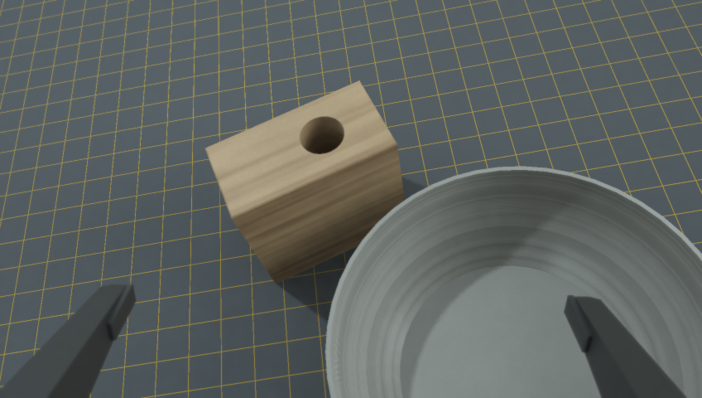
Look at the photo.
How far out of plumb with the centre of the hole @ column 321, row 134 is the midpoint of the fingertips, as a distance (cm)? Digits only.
7.5
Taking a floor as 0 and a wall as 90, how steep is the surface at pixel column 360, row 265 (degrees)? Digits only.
83
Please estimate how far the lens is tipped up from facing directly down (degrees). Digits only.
30
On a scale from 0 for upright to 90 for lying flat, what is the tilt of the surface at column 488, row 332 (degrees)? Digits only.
90
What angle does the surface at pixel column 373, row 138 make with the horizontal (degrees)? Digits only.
0
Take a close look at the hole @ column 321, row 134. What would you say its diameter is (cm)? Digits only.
1.6
